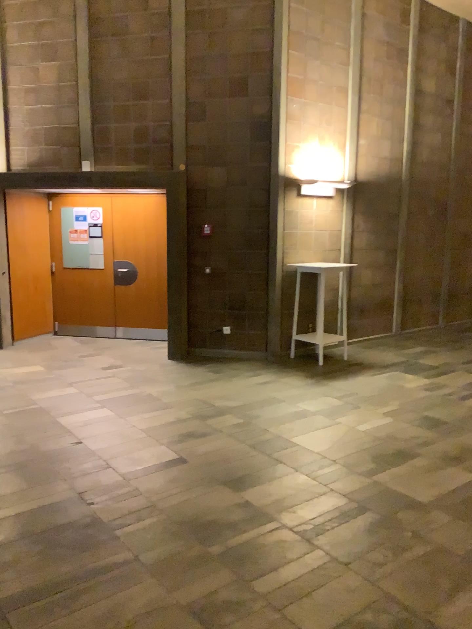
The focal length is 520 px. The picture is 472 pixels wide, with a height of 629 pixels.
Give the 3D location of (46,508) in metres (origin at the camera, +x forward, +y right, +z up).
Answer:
(2.85, -1.03, -1.10)

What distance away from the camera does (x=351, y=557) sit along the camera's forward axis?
2.47 meters

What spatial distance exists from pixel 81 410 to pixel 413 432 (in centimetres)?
272

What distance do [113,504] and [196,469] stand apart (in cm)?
63

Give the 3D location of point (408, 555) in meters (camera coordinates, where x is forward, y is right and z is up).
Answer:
(2.50, 0.83, -1.19)

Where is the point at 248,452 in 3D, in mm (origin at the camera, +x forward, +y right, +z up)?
(3643, 93, -1011)

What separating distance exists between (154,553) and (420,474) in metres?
1.78

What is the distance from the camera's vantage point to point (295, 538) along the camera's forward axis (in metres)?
2.62

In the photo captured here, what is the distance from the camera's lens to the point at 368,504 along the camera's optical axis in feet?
9.72

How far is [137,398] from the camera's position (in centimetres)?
477

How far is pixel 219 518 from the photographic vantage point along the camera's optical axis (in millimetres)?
2787

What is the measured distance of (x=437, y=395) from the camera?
191 inches

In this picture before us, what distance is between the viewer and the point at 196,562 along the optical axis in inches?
95.0

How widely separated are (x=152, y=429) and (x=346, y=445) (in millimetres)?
1468

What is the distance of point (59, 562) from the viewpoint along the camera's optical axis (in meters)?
2.40

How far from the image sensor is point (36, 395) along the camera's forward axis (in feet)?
15.8
